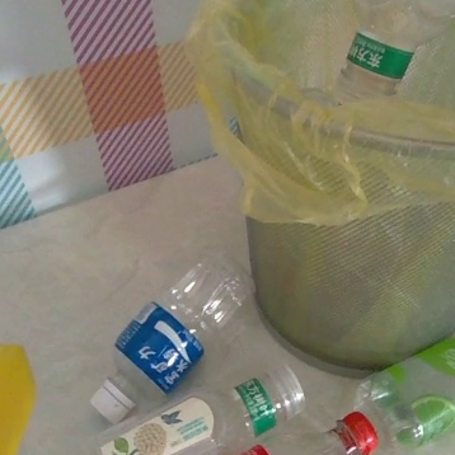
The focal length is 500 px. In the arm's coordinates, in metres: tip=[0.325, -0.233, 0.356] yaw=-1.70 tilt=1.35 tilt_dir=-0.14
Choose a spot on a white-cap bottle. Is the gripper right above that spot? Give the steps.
White-cap bottle: pixel (190, 323)
Going straight down, the gripper lands: below the image
Error right in the image ≈ -0.060 m
Error up in the image ≈ 0.200 m
Image right, in the arm's axes = (cos(yaw), sin(yaw)) = (cos(-1.70), sin(-1.70)) = (-0.129, -0.992)
Image up, in the arm's axes = (-sin(yaw), cos(yaw)) = (0.992, -0.129)
Move = error right · image right + error up · image up = -0.060 · (-0.129, -0.992) + 0.200 · (0.992, -0.129) = (0.206, 0.034) m
Goal = tip + move = (0.325, -0.233) + (0.206, 0.034) = (0.531, -0.199) m
Distance to move = √(0.206² + 0.034²) = 0.209 m
Lined up (within 0.02 m)? 0.209 ≥ 0.02, so no
